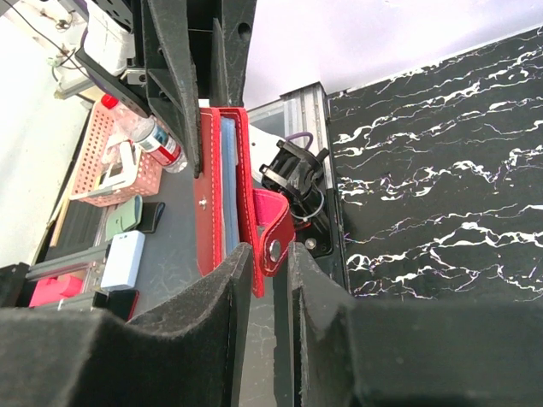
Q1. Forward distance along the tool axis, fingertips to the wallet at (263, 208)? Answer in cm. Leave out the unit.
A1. 4.2

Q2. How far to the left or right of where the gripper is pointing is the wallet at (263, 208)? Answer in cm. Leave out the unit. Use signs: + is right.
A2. -0.4

